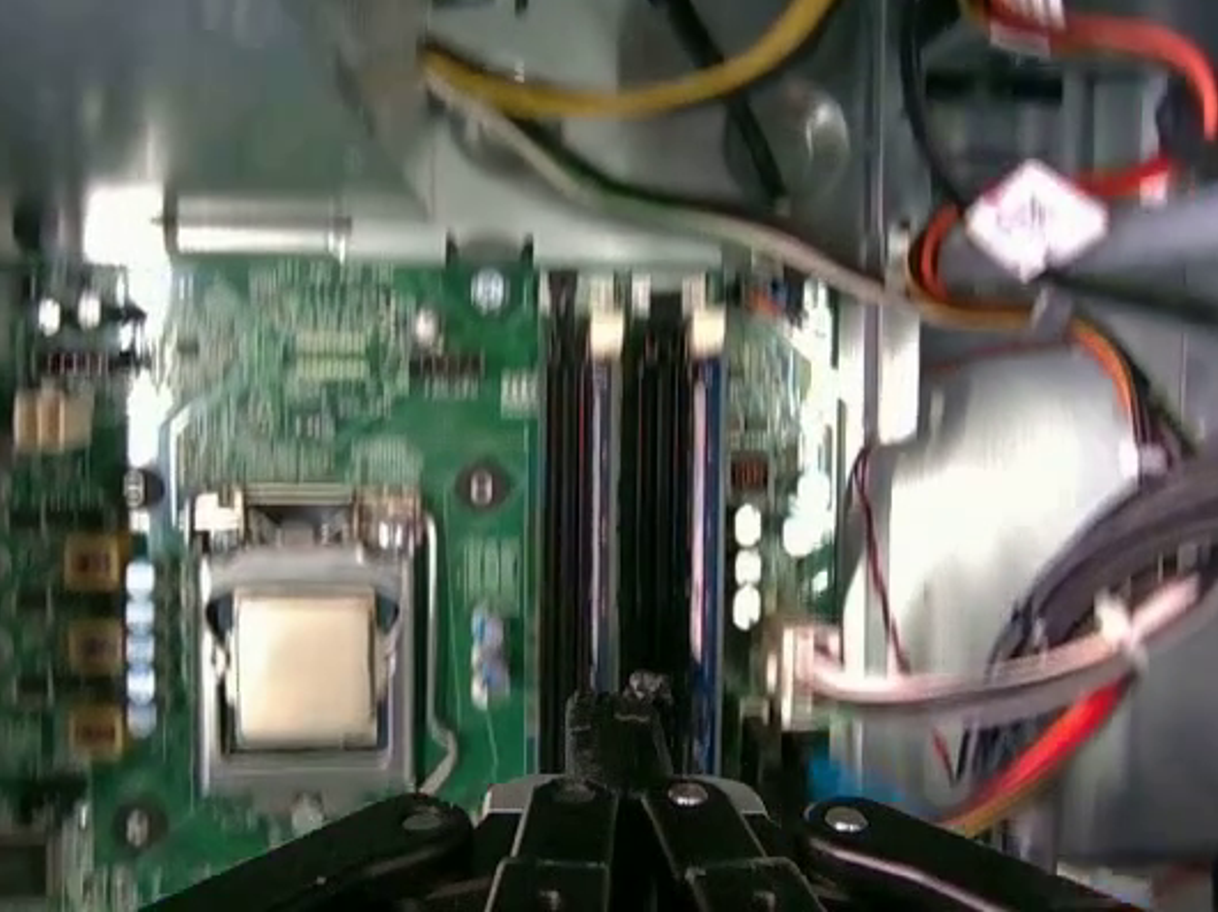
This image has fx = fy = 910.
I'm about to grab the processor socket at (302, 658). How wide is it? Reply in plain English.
Measured across, the processor socket at (302, 658) comes to 30 millimetres.
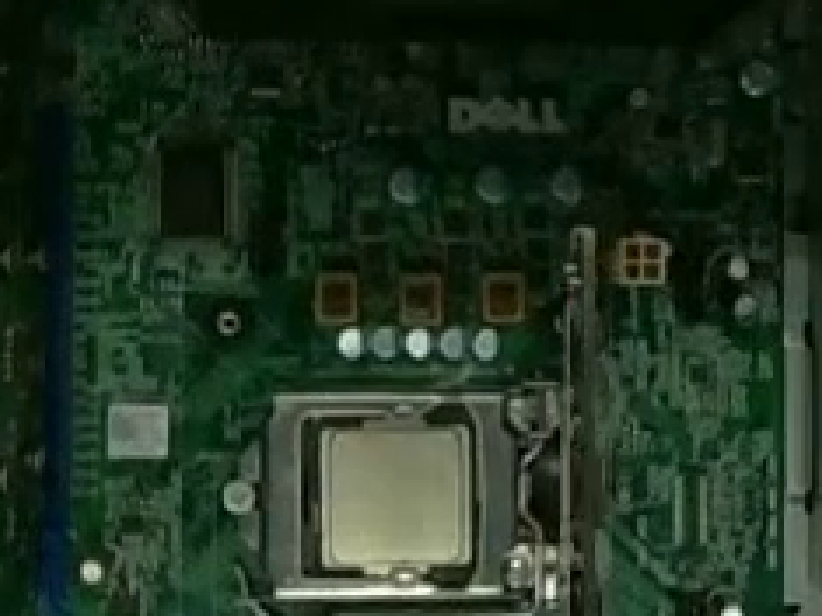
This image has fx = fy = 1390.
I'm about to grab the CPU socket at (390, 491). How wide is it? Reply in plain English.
Measured across, the CPU socket at (390, 491) comes to 55 millimetres.
